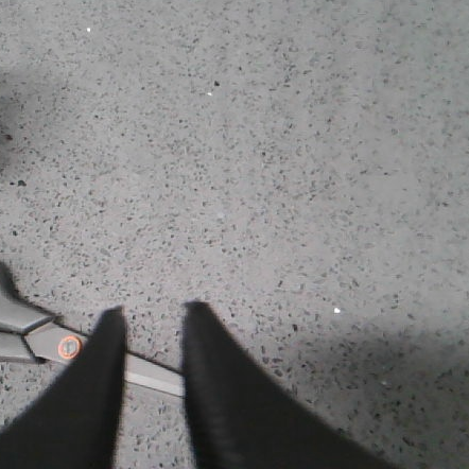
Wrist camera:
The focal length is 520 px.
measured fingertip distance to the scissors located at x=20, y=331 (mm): 148
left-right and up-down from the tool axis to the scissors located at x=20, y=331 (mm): left: 64, down: 73
